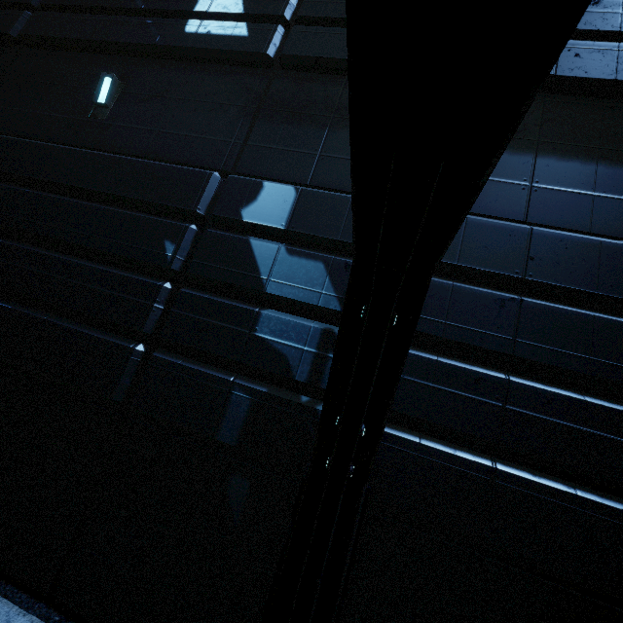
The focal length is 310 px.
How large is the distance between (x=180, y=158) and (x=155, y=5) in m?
3.74

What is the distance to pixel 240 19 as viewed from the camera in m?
5.80

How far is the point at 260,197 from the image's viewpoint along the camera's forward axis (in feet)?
14.8

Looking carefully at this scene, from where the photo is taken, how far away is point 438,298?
12.3 feet

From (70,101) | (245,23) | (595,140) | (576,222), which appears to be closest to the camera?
(576,222)

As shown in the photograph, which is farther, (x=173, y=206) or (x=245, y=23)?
(x=245, y=23)

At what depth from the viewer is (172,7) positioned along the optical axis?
609 centimetres

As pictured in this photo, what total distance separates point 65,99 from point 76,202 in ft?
9.27

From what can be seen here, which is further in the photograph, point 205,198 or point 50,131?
point 50,131

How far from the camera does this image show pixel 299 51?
17.2 ft

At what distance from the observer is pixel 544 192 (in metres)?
4.16

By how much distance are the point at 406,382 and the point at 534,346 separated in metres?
1.46

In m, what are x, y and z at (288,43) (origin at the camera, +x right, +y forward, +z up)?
(-0.39, 5.34, 4.60)

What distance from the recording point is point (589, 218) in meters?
3.97

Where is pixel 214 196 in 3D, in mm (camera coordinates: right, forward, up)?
(-1495, 4809, 1781)

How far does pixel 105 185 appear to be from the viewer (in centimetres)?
501

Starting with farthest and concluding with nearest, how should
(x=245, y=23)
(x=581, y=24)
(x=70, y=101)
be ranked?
1. (x=70, y=101)
2. (x=245, y=23)
3. (x=581, y=24)

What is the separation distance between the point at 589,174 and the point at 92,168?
7.40 m

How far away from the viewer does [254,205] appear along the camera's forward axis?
4492mm

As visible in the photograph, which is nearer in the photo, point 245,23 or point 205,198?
point 205,198

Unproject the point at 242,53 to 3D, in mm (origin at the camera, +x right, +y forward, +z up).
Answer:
(-1205, 5469, 4537)

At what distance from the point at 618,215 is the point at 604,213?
150 mm

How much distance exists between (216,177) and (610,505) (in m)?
6.09
